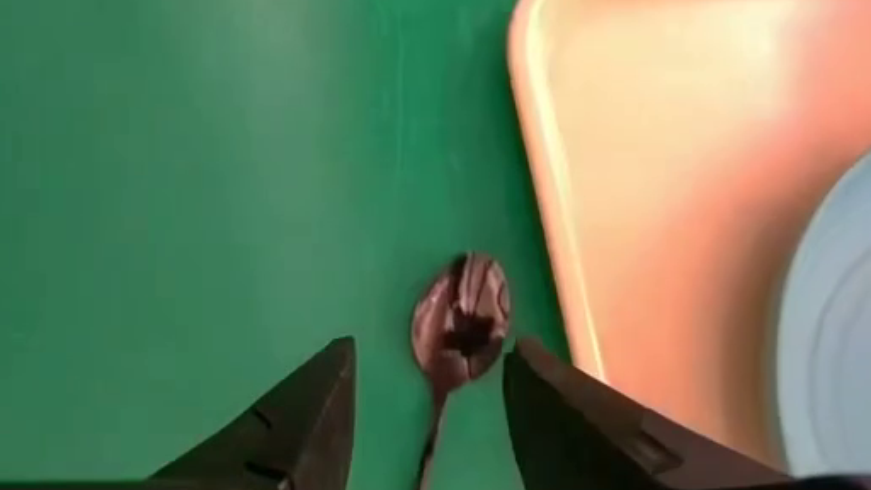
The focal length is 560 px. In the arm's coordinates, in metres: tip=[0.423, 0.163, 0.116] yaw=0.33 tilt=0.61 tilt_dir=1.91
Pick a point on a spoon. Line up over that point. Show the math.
Spoon: pixel (455, 346)
Going straight down, the gripper lands at: (417, 392)
Gap right in the image: about 0.015 m
Gap up in the image: about 0.018 m
Image right, in the arm's axes = (cos(yaw), sin(yaw)) = (cos(0.33), sin(0.33)) = (0.946, 0.324)
Image up, in the arm's axes = (-sin(yaw), cos(yaw)) = (-0.324, 0.946)
Move = gap right * image right + gap up * image up = 0.015 * (0.946, 0.324) + 0.018 * (-0.324, 0.946) = (0.008, 0.022) m
Target = tip + move = (0.423, 0.163) + (0.008, 0.022) = (0.431, 0.185) m
Length of the move = sqrt(0.008^2 + 0.022^2) = 0.023 m
Lined up before moving (within 0.02 m)? 0.023 >= 0.02, so no
